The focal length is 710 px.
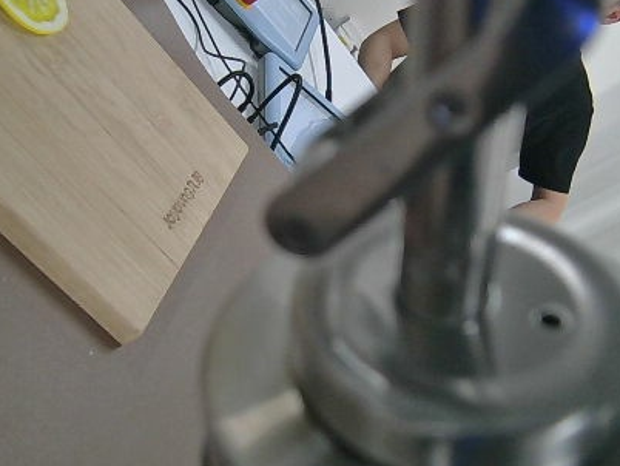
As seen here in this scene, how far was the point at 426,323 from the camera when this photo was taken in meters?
0.136

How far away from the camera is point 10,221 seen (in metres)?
0.379

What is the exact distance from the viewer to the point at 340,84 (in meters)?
1.187

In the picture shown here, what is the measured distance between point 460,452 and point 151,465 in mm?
306

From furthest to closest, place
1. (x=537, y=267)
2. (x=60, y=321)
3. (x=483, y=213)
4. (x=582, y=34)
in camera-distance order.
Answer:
(x=60, y=321) > (x=537, y=267) > (x=483, y=213) > (x=582, y=34)

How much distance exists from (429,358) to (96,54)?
1.394 ft

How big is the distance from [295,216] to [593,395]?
0.200 feet

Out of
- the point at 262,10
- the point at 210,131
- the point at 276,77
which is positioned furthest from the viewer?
the point at 262,10

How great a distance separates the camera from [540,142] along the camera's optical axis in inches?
66.16

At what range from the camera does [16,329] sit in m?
0.364

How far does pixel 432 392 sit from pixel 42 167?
33.4cm

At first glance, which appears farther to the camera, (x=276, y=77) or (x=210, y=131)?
(x=276, y=77)

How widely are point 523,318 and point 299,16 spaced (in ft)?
3.361

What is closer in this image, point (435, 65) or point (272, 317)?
point (435, 65)

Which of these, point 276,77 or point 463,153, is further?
point 276,77

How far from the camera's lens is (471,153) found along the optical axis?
112 millimetres

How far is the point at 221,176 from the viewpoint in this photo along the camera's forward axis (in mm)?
546

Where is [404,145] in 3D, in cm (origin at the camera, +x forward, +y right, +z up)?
(11.1, 1.5, 1.4)

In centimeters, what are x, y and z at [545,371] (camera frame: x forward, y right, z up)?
(12.8, 4.3, -2.5)

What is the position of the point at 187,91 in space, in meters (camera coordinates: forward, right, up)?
(0.564, -0.096, 0.111)

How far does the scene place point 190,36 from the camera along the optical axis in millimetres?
866

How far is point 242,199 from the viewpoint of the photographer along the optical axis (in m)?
0.587

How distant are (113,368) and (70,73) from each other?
19.2 cm
